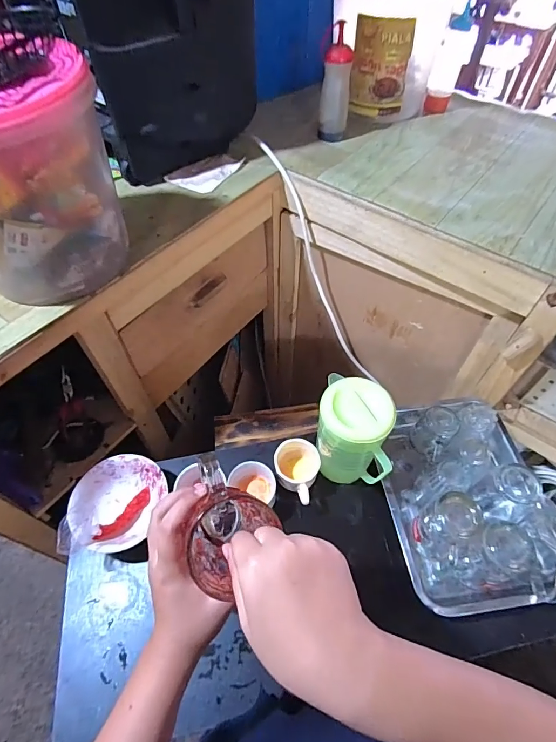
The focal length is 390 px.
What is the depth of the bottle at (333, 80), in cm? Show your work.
Edge pixels: (342, 19), (331, 142)
Physical size ≈ 24.3 cm
Size in pixels = √((342 - 331)² + (142 - 19)²) = 123 px
Distance = focal length × physical size / size in pixels = 390 × 24.3 / 123 = 77.0 cm
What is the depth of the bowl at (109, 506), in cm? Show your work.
Edge pixels: (71, 494), (168, 494)
Physical size ≈ 16.6 cm
Size in pixels = 168 - 71 = 97 px
Distance = focal length × physical size / size in pixels = 390 × 16.6 / 97 = 66.7 cm
